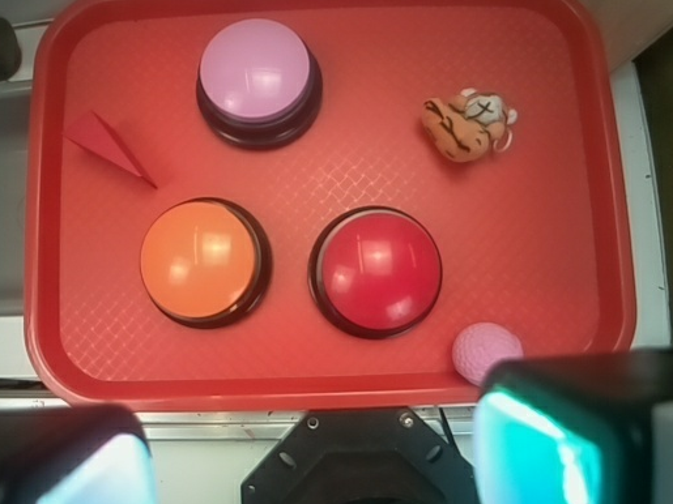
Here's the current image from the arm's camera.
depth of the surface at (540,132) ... 32.8 cm.
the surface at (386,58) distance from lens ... 33.1 cm.
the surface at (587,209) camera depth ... 32.2 cm.
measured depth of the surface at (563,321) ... 30.9 cm.
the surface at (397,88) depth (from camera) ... 32.8 cm.
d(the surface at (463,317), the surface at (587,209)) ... 12.6 cm.
